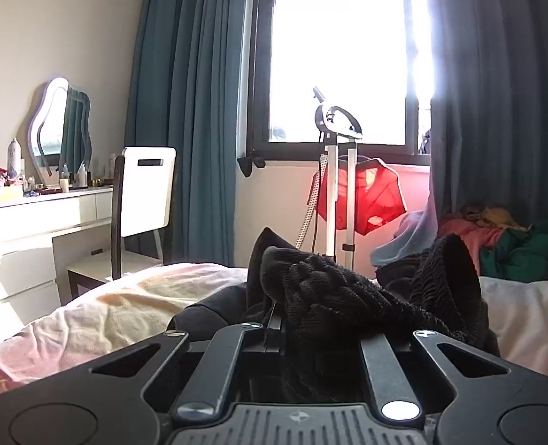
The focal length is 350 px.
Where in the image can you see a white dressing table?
(14,236)

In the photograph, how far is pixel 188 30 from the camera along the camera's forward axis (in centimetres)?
181.4

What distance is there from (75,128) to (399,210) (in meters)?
1.619

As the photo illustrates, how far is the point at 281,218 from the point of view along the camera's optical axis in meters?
1.816

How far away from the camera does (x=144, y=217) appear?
141.9 centimetres

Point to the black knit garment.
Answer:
(343, 302)

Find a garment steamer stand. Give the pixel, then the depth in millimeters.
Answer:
(332, 203), 1189 millimeters

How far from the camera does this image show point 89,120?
1711mm

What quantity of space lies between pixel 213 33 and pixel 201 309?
178.5 cm

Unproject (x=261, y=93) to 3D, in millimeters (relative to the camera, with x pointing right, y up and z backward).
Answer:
(-77, 736, -1908)

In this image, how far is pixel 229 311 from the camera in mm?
414

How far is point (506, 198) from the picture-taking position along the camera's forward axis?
137.1 centimetres

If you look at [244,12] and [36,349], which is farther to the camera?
[244,12]

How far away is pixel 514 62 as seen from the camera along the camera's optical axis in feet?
4.130

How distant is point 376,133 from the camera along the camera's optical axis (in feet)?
5.788

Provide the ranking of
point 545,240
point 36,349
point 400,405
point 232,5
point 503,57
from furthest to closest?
point 232,5 > point 503,57 > point 545,240 > point 36,349 > point 400,405

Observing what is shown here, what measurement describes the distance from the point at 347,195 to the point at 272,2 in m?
1.333

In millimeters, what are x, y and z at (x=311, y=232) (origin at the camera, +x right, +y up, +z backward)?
(150, -39, -1415)

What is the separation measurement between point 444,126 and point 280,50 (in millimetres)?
1056

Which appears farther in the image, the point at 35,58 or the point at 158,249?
the point at 158,249

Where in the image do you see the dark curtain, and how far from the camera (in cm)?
(531, 86), 124.2 cm
